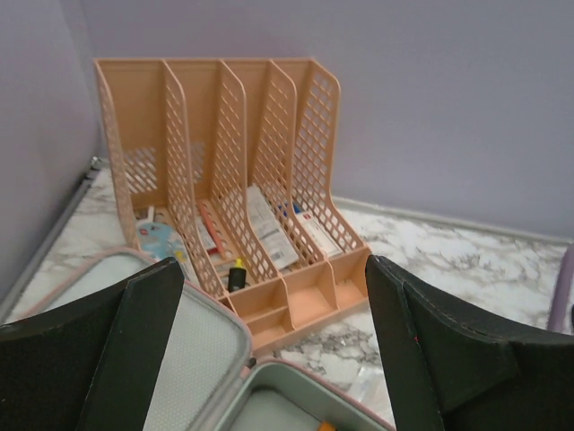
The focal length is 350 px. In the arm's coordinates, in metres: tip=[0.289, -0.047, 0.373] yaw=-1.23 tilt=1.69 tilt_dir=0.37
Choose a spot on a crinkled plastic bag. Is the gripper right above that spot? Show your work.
Crinkled plastic bag: at (368, 390)
Spot straight below the gripper: below the picture
Gap right in the picture ~ 0.196 m
Gap up in the picture ~ 0.096 m
Picture right, in the arm's axes = (cos(yaw), sin(yaw)) = (cos(-1.23), sin(-1.23)) = (0.334, -0.942)
Picture up, in the arm's axes = (-sin(yaw), cos(yaw)) = (0.942, 0.334)
Move = gap right * picture right + gap up * picture up = 0.196 * (0.334, -0.942) + 0.096 * (0.942, 0.334) = (0.156, -0.153) m
Goal = tip + move = (0.289, -0.047) + (0.156, -0.153) = (0.445, -0.200) m
Distance to move = sqrt(0.156**2 + (-0.153)**2) = 0.219 m
Lined up (within 0.02 m)? 0.219 >= 0.02, so no
